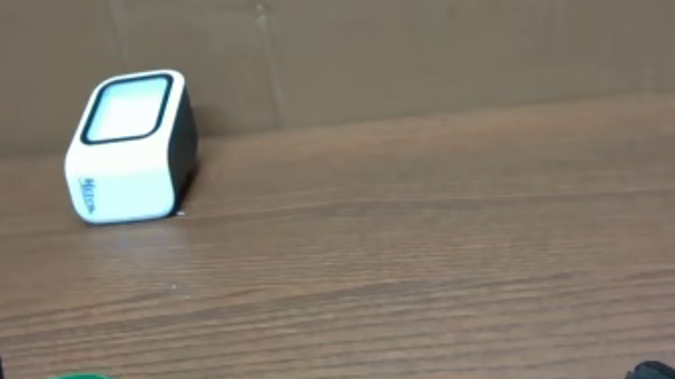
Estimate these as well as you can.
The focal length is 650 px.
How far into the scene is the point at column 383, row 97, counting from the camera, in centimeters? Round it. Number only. 62
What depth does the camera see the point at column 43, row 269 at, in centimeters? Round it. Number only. 49
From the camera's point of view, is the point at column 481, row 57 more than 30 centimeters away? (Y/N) Y
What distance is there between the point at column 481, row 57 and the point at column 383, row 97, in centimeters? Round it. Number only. 10
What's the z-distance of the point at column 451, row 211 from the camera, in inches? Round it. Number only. 19
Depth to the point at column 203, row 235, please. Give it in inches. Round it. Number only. 19
